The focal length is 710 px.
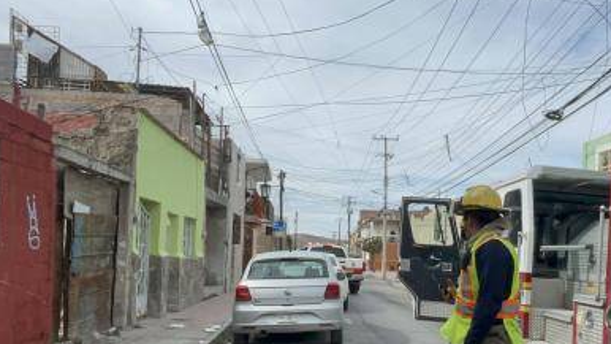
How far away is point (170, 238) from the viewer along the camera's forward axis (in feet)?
53.4

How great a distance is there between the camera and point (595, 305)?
204 inches

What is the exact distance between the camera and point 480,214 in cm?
384

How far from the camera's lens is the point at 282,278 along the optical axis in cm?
1104

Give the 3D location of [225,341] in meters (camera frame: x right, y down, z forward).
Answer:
(-1.39, 2.99, 12.50)

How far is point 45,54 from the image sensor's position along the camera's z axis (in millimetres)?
23713

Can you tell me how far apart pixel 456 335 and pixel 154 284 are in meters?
11.8

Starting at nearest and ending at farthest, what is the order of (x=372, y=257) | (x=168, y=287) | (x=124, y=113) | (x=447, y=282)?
(x=447, y=282)
(x=124, y=113)
(x=168, y=287)
(x=372, y=257)

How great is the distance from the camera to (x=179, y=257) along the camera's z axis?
55.2 feet

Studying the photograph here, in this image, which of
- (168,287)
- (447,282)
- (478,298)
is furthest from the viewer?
(168,287)

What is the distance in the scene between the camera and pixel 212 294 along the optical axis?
22.7 metres

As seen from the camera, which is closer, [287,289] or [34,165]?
[34,165]

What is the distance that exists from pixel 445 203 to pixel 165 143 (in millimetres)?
8708

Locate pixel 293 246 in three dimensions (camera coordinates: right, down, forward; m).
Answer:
(-1.09, 7.52, 71.27)

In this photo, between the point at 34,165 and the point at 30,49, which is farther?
the point at 30,49

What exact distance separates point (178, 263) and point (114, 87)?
9.22 meters

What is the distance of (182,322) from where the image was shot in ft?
45.9

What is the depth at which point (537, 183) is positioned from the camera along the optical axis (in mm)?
7178

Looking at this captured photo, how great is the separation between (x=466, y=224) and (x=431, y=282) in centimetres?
475

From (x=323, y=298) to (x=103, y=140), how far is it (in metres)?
5.04

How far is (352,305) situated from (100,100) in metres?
9.03

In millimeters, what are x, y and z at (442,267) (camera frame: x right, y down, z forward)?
(1668, 1157, 8459)

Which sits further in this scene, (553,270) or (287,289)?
(287,289)
